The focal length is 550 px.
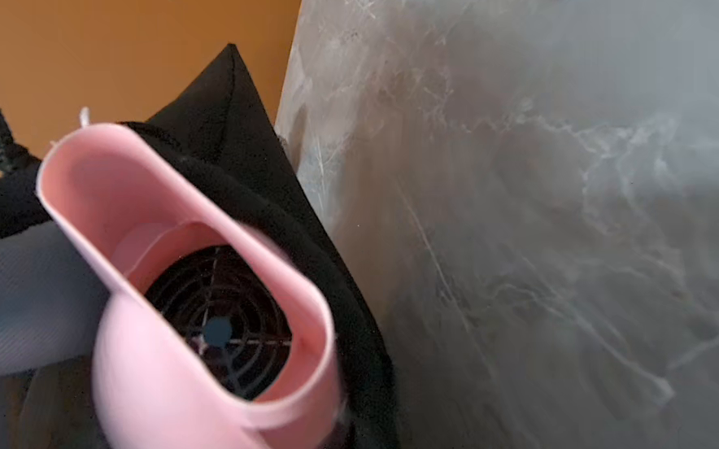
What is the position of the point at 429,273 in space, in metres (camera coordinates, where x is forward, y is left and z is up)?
(0.207, -0.024, -0.016)

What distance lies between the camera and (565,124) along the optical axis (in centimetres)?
15.8

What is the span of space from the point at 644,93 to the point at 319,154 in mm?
256

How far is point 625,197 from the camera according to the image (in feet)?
0.444

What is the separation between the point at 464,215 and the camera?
19.4 centimetres

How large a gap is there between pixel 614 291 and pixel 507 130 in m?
0.065

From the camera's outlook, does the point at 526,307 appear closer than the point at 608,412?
No

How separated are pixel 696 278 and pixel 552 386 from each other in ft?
0.141

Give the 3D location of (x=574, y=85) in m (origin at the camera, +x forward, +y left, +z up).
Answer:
(0.158, -0.059, 0.037)

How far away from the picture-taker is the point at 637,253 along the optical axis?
0.130 meters

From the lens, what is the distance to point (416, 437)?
0.635 ft

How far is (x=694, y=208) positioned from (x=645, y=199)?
0.038ft

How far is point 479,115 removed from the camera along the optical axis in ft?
0.651

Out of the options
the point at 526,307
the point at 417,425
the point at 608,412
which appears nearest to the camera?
the point at 608,412

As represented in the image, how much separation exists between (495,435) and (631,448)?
4.3 cm

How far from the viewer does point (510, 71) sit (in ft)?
0.610

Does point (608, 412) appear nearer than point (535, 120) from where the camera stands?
Yes

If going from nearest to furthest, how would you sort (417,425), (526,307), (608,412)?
1. (608,412)
2. (526,307)
3. (417,425)

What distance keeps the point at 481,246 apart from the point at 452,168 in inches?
1.44

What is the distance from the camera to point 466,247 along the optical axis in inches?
7.42

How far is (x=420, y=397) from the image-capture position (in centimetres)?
19.6

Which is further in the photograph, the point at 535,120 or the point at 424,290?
the point at 424,290

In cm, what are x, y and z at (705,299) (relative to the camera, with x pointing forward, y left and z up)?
(11.4, -6.5, -1.3)
